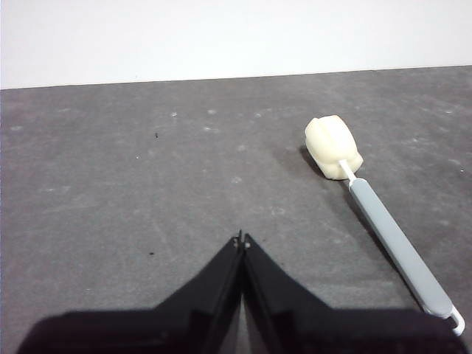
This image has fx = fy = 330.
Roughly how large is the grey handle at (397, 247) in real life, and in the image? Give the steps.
Physical size ≈ 14.7 cm
Endpoints: (351, 181), (446, 316)
Size in the image = sqrt((446 - 351)^2 + (316 - 181)^2) = 165 px
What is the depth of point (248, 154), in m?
0.45
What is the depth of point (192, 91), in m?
0.67
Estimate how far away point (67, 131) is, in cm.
50.4
